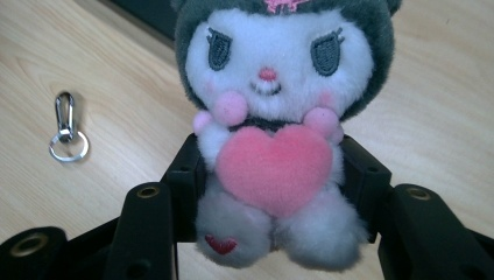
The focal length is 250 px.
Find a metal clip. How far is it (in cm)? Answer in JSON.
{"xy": [64, 102], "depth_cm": 23.3}
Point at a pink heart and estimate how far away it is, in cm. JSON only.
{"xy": [273, 169], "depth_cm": 6.2}
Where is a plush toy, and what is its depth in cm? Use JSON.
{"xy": [283, 61], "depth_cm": 6.4}
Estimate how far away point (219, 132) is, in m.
0.077
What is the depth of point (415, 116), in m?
0.214
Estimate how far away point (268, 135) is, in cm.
6.8
